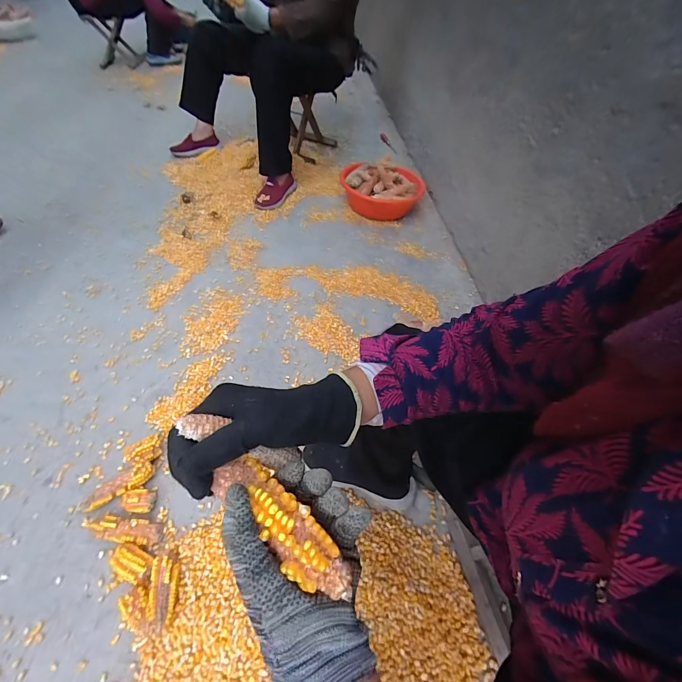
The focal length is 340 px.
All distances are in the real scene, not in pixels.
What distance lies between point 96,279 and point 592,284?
142.1 cm

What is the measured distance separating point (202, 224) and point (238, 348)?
0.753 metres

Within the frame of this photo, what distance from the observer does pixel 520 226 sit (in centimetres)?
89.9

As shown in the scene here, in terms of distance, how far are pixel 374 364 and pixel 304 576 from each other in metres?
0.172

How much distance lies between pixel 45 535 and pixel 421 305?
1086 millimetres

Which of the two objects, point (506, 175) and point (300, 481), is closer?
point (300, 481)

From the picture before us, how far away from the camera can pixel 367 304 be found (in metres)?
1.120

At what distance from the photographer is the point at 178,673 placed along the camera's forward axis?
0.538m

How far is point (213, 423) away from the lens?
248 millimetres

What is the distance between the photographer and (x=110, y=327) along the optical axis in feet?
3.394

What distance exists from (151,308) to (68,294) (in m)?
0.299

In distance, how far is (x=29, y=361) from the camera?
0.946 metres

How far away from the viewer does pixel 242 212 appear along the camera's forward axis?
152.1 centimetres

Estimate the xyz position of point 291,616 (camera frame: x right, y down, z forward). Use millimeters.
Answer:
(-31, 170, 209)

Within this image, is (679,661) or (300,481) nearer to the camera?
(679,661)

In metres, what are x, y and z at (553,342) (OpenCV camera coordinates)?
(0.159, 0.001, 0.253)

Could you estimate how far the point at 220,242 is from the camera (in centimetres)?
135.8

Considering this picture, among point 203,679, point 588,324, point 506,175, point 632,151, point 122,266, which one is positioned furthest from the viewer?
point 122,266

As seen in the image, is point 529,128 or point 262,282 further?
point 262,282

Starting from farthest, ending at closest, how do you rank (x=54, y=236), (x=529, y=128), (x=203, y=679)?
(x=54, y=236) → (x=529, y=128) → (x=203, y=679)

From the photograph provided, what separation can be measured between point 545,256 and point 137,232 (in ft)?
4.840

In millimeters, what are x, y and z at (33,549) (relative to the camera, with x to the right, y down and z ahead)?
(-606, 412, 666)

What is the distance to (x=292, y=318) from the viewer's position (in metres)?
1.071
